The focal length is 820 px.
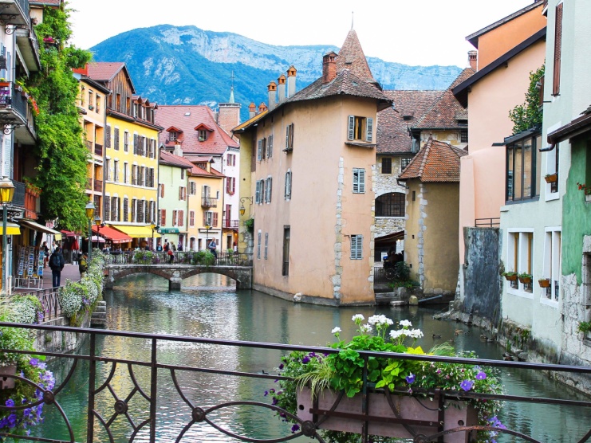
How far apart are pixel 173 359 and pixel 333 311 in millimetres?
14847

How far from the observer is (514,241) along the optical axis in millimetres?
23394

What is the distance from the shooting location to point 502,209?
24.3 meters

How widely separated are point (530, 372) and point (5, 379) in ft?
52.9

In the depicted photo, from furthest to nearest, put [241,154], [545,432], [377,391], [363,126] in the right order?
1. [241,154]
2. [363,126]
3. [545,432]
4. [377,391]

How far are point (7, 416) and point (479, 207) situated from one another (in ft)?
92.4

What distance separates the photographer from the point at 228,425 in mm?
14523

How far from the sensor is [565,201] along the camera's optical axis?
1739 cm

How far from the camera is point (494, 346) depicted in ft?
78.9

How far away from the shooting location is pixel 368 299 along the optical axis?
38.1 metres

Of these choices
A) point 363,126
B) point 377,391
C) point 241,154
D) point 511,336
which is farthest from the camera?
point 241,154

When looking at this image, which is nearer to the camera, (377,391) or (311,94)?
(377,391)

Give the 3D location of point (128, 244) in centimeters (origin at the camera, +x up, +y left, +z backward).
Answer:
(-181, 1335, -6487)

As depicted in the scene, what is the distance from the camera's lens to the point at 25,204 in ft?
93.1

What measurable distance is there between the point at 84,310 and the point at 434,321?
13.9 m

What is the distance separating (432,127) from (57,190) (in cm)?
2303

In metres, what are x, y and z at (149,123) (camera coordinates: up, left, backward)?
(7.91, 11.72, -65.39)

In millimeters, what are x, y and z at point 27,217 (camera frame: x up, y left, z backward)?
(130, 9672, -29325)

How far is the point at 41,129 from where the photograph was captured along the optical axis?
104 ft

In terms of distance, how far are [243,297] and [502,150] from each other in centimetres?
1668

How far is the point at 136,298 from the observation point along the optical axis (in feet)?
134

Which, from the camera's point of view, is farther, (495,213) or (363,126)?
(363,126)

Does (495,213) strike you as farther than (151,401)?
Yes
